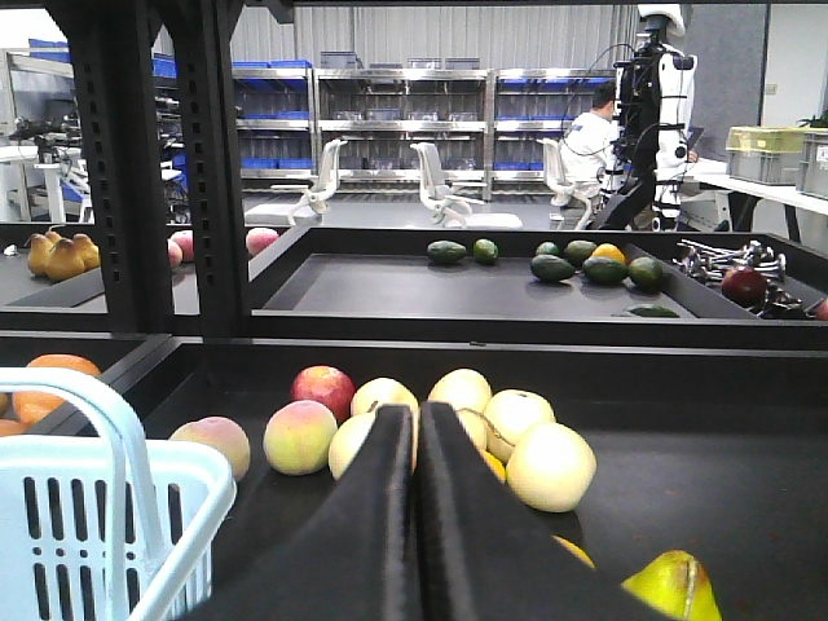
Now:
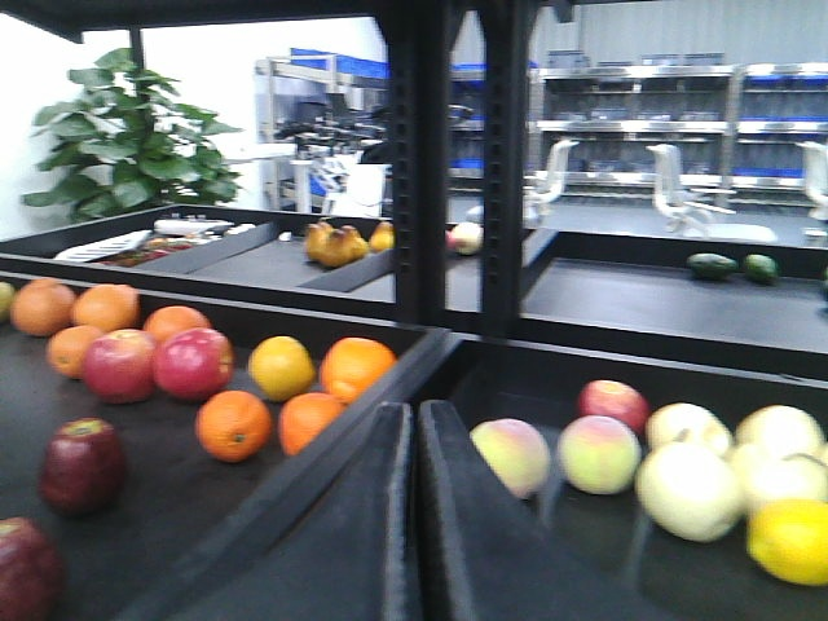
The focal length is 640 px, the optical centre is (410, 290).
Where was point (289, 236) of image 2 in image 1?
[14, 249]
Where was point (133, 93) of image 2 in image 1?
out of view
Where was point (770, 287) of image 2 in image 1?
[492, 267]
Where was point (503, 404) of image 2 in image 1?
[227, 402]
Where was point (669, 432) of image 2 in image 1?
[364, 406]
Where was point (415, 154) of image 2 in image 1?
[113, 155]
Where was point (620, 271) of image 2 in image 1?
[368, 262]
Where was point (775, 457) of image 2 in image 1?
hidden
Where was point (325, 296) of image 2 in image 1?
[32, 313]
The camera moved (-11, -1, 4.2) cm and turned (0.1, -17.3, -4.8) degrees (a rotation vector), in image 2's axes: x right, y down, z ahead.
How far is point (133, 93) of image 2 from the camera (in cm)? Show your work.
In image 1: out of view, so can't triangulate
Depth by eye ~ 281.2 cm
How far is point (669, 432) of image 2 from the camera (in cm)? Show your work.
In image 1: (364, 406)
Lens distortion: small
Corrected for the turn = (364, 406) rotated by (-0.1, 17.3, 4.8) degrees = (550, 414)
Parallax in x = 550 - 669 = -119 px
Pixels from centre = 550 - 410 = 140 px
Depth = (focal length * move right - pixels from centre * move ahead) / parallax = (640 * (-11) - 140 * 4.2) / (-119) = (-7040 - 588) / (-119) = -7628 / (-119) = 64.1 cm
